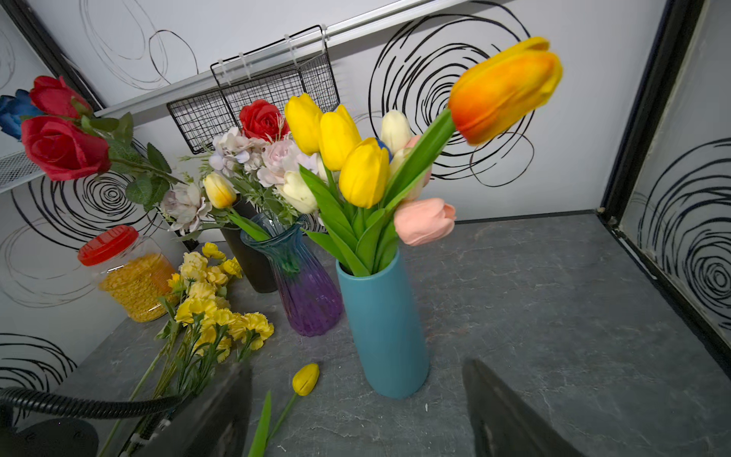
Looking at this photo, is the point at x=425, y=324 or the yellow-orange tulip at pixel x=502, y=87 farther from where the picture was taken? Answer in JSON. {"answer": "point at x=425, y=324"}
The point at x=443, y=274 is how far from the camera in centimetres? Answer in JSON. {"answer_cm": 51.5}
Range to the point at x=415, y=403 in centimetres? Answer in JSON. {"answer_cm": 35.2}
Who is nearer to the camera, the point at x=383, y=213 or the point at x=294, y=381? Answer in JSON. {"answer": "point at x=383, y=213"}
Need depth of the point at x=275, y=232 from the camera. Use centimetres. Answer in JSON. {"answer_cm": 39.4}
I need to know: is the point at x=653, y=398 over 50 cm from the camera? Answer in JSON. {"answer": false}
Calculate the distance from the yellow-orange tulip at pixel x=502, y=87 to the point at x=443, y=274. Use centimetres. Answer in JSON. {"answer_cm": 44.5}
